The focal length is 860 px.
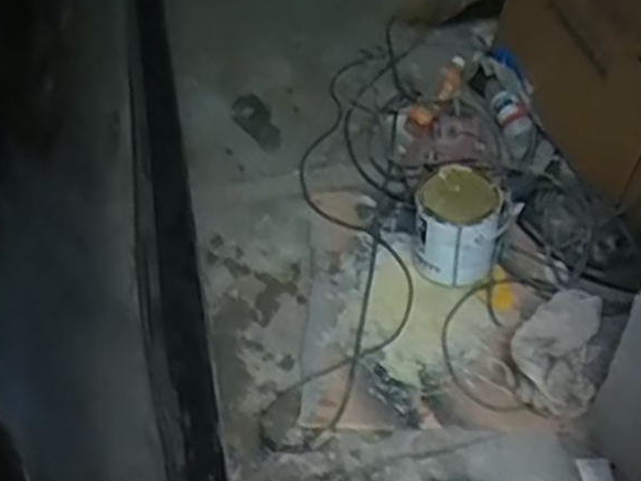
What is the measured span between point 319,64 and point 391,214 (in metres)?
0.50

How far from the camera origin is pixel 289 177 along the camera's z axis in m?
1.73

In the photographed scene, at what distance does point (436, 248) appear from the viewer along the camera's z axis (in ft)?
4.91

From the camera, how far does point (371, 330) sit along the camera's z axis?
1479mm

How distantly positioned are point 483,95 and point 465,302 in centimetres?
53.9

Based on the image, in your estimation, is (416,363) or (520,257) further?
(520,257)

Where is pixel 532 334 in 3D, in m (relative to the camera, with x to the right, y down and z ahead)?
(0.347, 0.155, 1.406)

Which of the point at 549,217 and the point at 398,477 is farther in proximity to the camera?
the point at 549,217

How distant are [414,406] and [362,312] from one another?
7.71 inches

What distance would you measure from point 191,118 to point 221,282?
1.341 feet

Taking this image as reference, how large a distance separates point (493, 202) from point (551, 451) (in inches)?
16.73

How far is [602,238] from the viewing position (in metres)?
1.52

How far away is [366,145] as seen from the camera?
1.78m

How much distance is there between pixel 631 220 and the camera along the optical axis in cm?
152.0

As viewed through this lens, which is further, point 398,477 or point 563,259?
point 563,259

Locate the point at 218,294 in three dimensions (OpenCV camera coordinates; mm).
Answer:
(-182, 96, 1549)

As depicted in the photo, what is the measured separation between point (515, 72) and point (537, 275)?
1.533ft

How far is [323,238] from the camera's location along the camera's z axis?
5.308 ft

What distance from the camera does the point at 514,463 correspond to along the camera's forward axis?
1.33m

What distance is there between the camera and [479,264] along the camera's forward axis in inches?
59.68

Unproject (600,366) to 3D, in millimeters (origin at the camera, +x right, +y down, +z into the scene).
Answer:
(464, 209, 1420)
